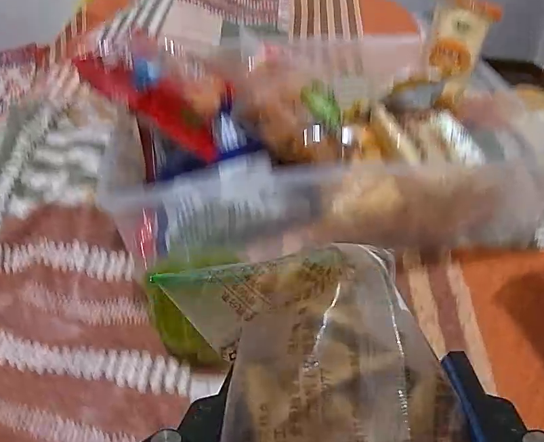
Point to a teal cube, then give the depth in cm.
Not in the image.
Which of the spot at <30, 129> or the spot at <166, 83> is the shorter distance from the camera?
The spot at <166, 83>.
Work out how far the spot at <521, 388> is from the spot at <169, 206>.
18.9 cm.
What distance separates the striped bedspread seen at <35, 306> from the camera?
21.4 cm.
